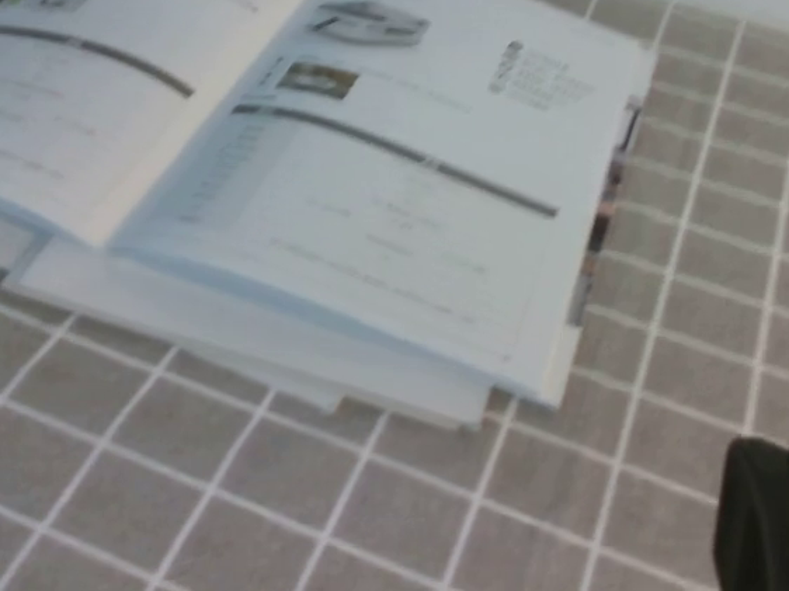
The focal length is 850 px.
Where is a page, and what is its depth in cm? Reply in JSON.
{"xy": [403, 183], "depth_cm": 42.7}
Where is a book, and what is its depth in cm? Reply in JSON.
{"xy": [301, 163], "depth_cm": 42.7}
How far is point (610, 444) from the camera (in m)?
0.362
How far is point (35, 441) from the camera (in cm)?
34.0
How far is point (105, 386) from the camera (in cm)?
35.7
